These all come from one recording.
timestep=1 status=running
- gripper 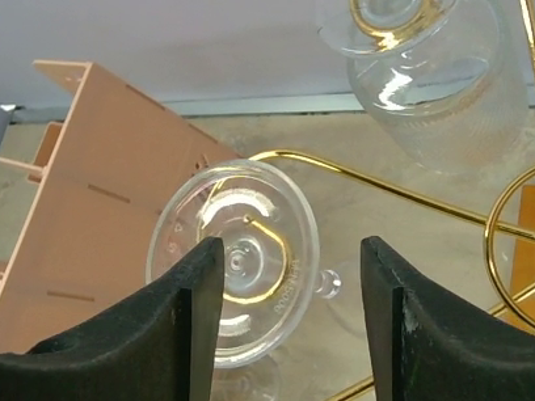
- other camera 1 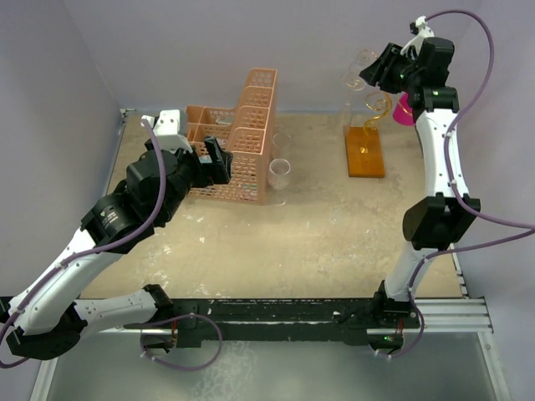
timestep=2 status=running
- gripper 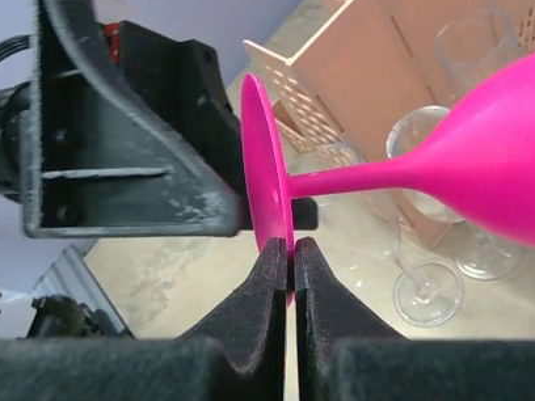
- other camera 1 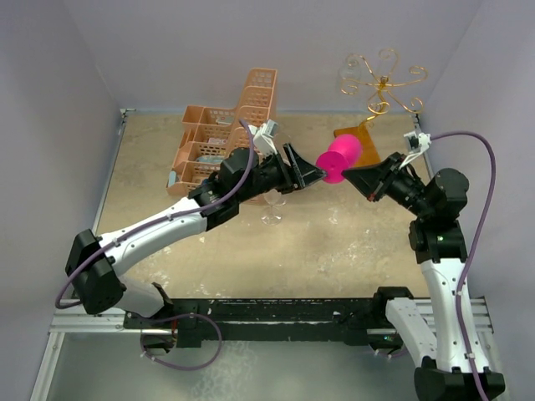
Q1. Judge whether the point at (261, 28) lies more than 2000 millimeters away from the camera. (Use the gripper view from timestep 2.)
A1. No.

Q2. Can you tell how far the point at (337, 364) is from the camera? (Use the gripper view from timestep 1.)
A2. 498 millimeters.

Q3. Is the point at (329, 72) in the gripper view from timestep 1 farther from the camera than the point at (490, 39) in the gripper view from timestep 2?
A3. Yes.

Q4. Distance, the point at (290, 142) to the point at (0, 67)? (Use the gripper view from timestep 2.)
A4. 442 millimeters.

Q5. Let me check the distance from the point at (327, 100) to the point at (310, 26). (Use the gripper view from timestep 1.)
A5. 122 millimeters.

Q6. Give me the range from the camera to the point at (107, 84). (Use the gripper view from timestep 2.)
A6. 194 millimeters.

